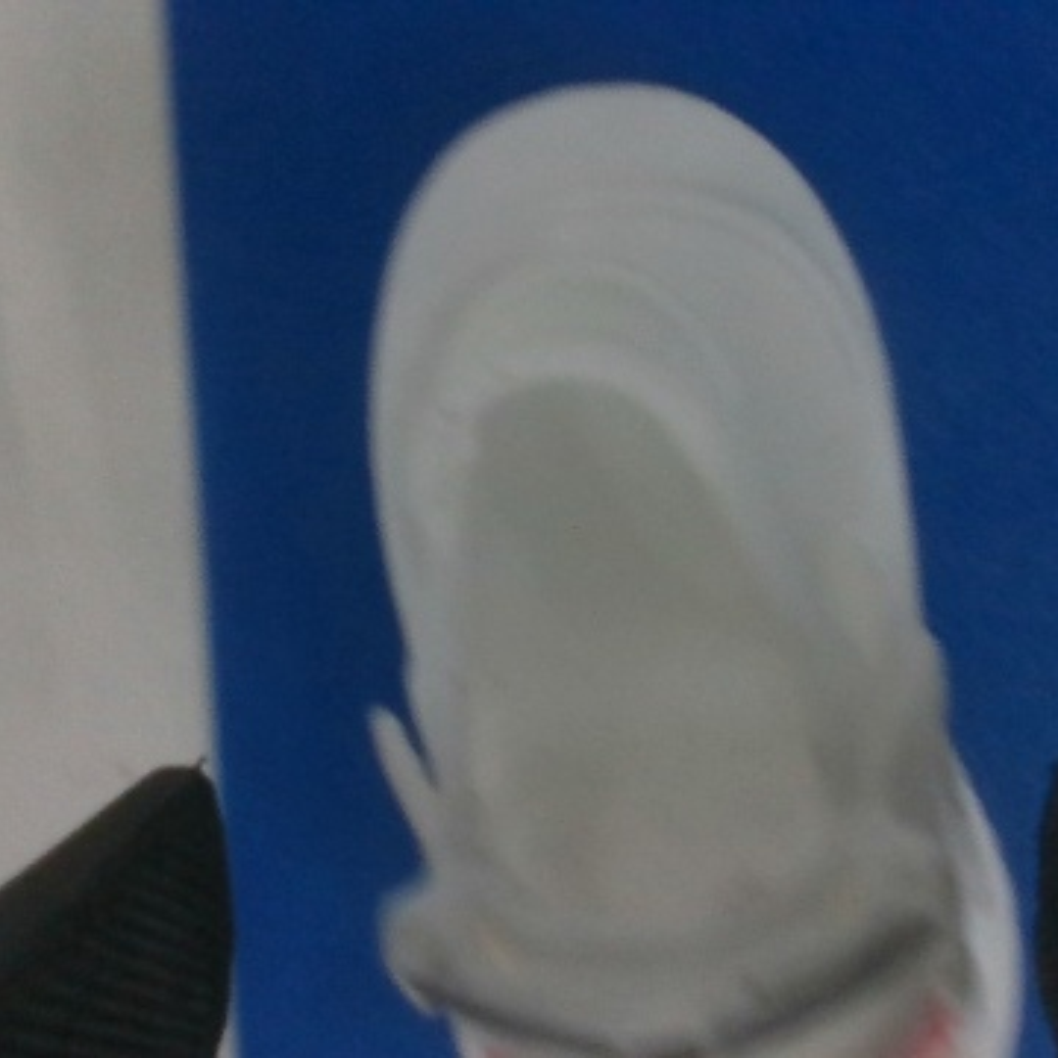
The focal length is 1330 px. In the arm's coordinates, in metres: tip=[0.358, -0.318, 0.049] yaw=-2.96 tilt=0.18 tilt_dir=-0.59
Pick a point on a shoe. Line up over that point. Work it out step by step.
Shoe: at (648, 559)
Going straight down, the gripper lands at: (665, 736)
Error right in the picture ≈ 0.000 m
Error up in the picture ≈ 0.020 m
Picture right, in the arm's axes = (cos(yaw), sin(yaw)) = (cos(-2.96), sin(-2.96)) = (-0.984, -0.181)
Picture up, in the arm's axes = (-sin(yaw), cos(yaw)) = (0.181, -0.984)
Move = error right × picture right + error up × picture up = 0.000 × (-0.984, -0.181) + 0.020 × (0.181, -0.984) = (0.004, -0.020) m
New position = tip + move = (0.358, -0.318) + (0.004, -0.020) = (0.362, -0.338) m
Length of the move = √(0.004² + (-0.020)²) = 0.02040 m
Already lined up (within 0.02 m)? 0.02040 ≥ 0.02, so no
